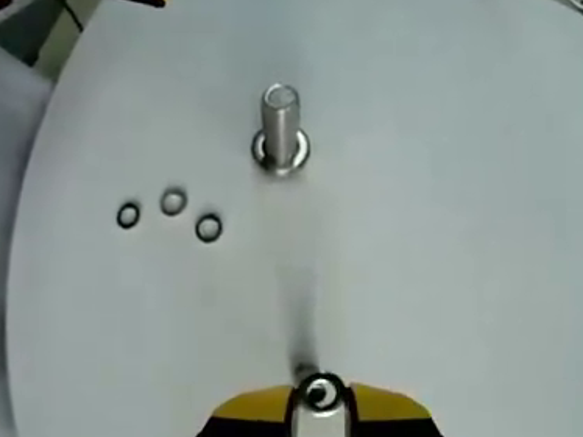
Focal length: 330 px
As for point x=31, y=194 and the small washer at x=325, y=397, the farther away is point x=31, y=194.
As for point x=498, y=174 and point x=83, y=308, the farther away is point x=498, y=174.
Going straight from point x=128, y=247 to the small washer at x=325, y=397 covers 0.157 m.
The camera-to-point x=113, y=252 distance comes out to 0.198 m.
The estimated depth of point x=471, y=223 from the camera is 0.206 m.
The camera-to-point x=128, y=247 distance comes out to 0.199 m.
